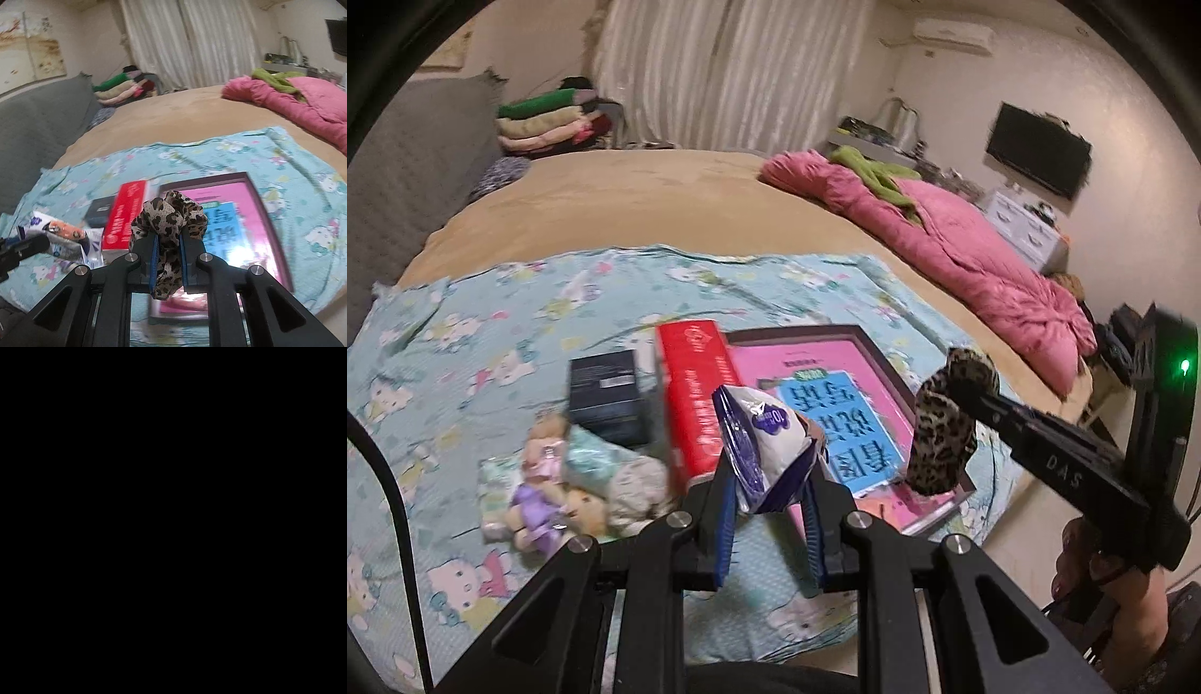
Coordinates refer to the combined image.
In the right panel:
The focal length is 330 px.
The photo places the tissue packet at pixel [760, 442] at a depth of 0.108 m.
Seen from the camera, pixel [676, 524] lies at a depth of 0.076 m.
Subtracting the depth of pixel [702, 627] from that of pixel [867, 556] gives -0.141 m.
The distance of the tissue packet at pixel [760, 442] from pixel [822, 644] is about 0.268 m.
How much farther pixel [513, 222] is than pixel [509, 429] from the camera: 0.302 m.
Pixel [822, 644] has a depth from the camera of 0.229 m.
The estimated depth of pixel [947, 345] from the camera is 0.551 m.
